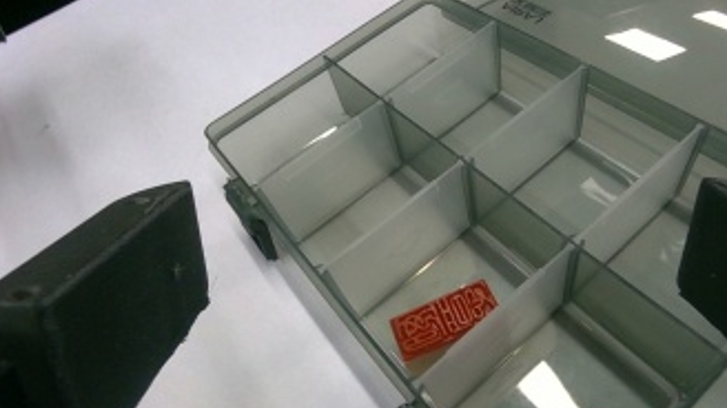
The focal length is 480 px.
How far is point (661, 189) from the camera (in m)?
0.171
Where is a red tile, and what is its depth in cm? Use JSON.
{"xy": [444, 318], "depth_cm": 15.4}
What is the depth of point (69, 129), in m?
0.298
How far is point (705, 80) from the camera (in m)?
0.224
